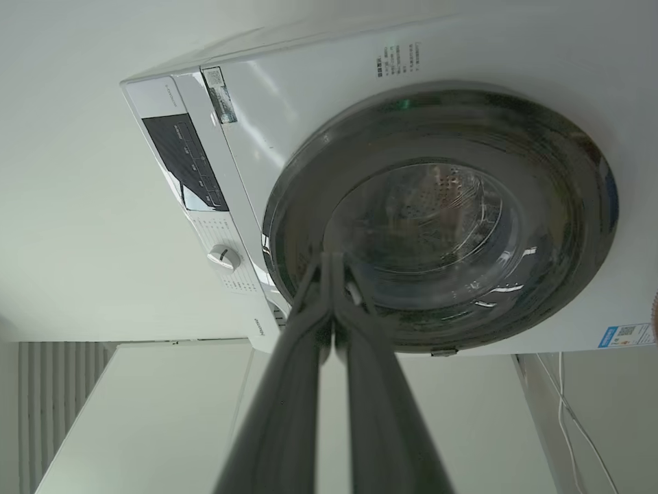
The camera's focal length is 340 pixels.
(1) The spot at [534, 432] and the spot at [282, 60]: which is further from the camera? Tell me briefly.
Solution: Probably the spot at [534, 432].
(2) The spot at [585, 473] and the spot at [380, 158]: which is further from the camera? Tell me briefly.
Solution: Probably the spot at [585, 473].
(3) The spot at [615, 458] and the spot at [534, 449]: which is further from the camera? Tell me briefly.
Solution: Probably the spot at [534, 449].
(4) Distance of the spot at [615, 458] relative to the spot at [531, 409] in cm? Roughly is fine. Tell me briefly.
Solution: Somewhere around 39 cm.
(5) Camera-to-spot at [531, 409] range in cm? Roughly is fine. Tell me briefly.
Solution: Its depth is about 124 cm.
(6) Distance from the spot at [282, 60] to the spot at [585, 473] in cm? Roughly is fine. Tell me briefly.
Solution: They're about 140 cm apart.
